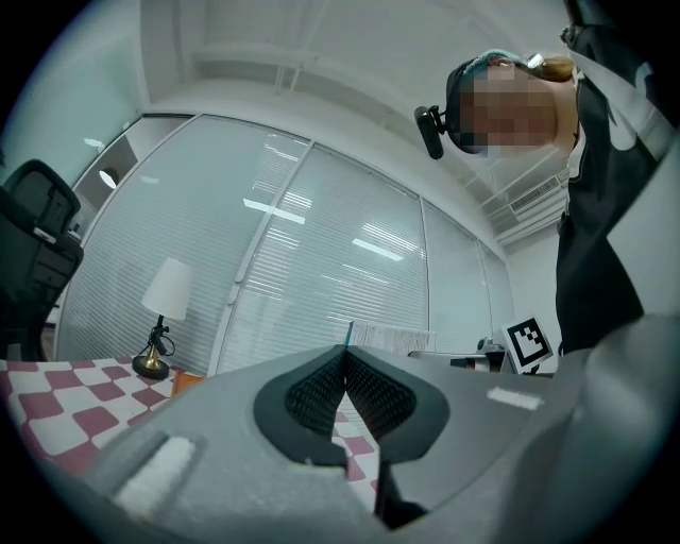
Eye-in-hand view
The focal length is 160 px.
Input: How much distance separates the camera from point (x=213, y=220)?
Output: 25.4 inches.
Input: delta depth point (x=424, y=249) vs point (x=244, y=152)?
Output: 12.6 inches.
Input: When you look at this photo, can you tell me which of the two, point (x=236, y=289) or point (x=337, y=205), is positioned farther away from the camera that took it?
Output: Point (x=337, y=205).
Input: Camera-to-point (x=276, y=277) range?
Output: 27.2 inches.
